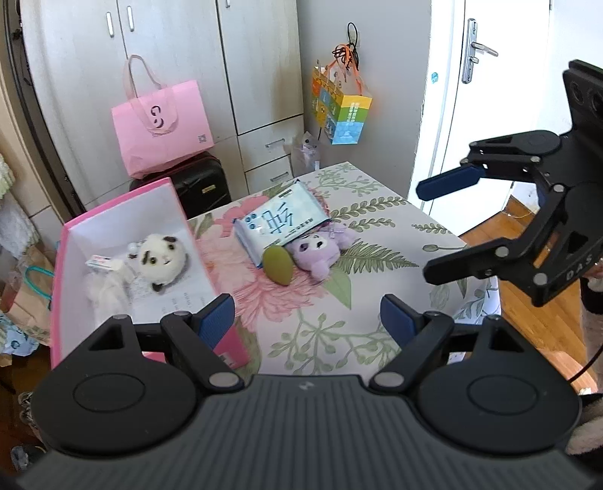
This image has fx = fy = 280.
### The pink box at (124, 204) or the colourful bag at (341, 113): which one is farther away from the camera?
The colourful bag.

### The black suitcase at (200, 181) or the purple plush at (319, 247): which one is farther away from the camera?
The black suitcase.

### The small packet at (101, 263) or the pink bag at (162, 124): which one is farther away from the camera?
The pink bag.

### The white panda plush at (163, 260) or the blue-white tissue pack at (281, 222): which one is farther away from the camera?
The blue-white tissue pack.

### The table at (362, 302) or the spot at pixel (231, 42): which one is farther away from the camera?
The spot at pixel (231, 42).

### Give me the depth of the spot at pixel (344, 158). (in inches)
Roughly 44.6 inches from the viewpoint.

